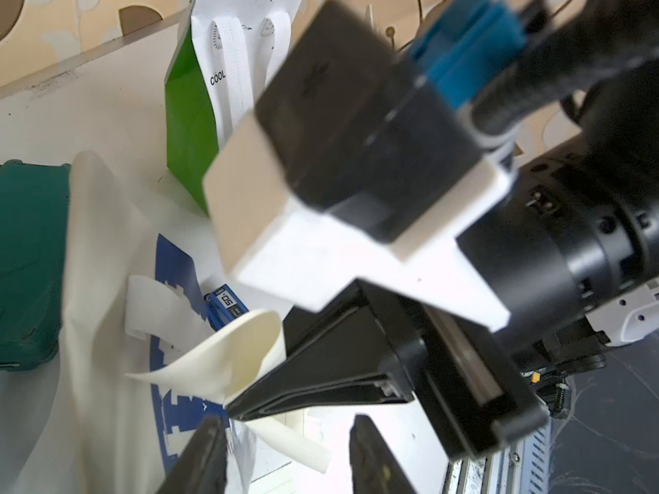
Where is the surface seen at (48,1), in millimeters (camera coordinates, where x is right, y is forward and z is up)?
(-377, 414, 309)

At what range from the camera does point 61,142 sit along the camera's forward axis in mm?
405

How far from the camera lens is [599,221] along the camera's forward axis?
142 millimetres

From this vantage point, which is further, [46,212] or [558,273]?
[46,212]

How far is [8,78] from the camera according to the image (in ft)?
1.376

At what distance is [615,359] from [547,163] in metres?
0.660

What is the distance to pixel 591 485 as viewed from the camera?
505 mm

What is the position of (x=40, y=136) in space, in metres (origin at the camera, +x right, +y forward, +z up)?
(-0.367, 0.395, 0.131)

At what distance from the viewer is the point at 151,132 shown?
0.473m

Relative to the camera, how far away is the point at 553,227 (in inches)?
5.55

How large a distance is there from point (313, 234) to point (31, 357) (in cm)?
32.9

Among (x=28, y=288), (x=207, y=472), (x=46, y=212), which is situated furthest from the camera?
(x=46, y=212)

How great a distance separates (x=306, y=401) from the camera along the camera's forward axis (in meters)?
0.153

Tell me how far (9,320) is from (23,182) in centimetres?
13.4

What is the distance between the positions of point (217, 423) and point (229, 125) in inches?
11.84

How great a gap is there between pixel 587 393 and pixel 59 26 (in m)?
0.934

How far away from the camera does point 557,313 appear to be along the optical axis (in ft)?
0.466

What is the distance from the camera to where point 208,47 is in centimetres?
28.9

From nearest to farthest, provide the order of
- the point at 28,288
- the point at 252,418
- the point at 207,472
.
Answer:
the point at 207,472, the point at 252,418, the point at 28,288

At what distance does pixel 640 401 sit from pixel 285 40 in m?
0.743

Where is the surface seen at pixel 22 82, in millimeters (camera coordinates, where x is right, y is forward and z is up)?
(-428, 428, 215)

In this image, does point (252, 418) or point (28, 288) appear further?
point (28, 288)

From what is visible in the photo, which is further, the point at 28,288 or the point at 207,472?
the point at 28,288
